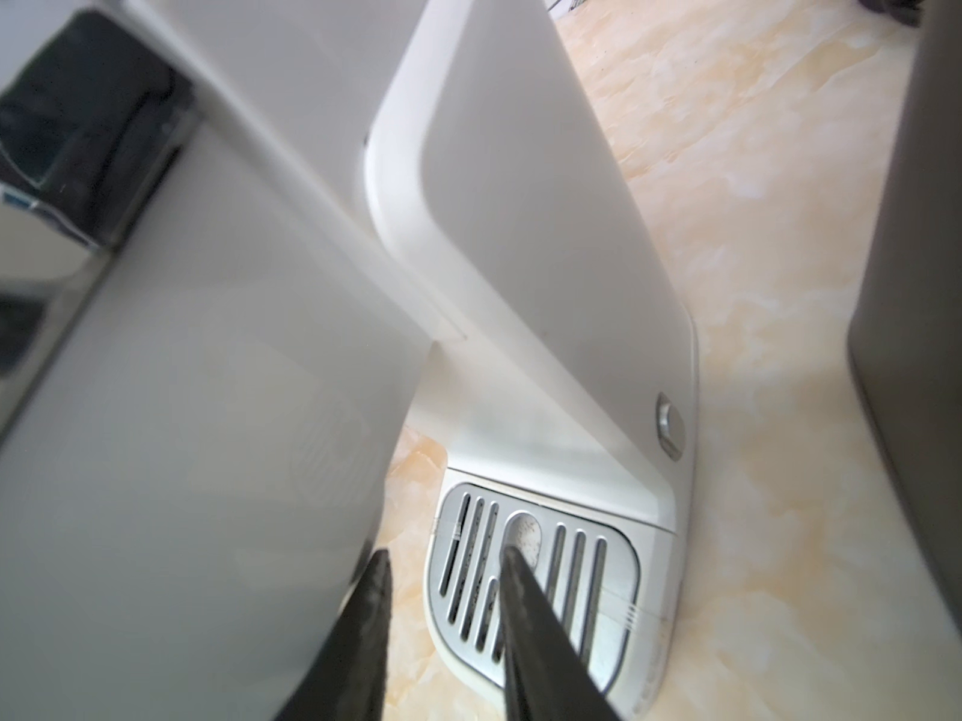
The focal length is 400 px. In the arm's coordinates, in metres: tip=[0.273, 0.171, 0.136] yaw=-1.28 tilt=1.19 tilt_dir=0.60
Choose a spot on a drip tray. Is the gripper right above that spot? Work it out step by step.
Drip tray: pixel (579, 554)
Where the gripper would land: (447, 575)
Offset right in the picture: about -0.004 m
Offset up in the picture: about 0.019 m
Picture right, in the arm's axes = (cos(yaw), sin(yaw)) = (cos(-1.28), sin(-1.28)) = (0.287, -0.958)
Picture up, in the arm's axes = (-sin(yaw), cos(yaw)) = (0.958, 0.287)
Move = offset right * picture right + offset up * picture up = -0.004 * (0.287, -0.958) + 0.019 * (0.958, 0.287) = (0.017, 0.009) m
New position = tip + move = (0.273, 0.171) + (0.017, 0.009) = (0.290, 0.180) m
Length of the move = sqrt(0.017^2 + 0.009^2) = 0.019 m
Lined up (within 0.02 m)? 0.019 < 0.02, so yes
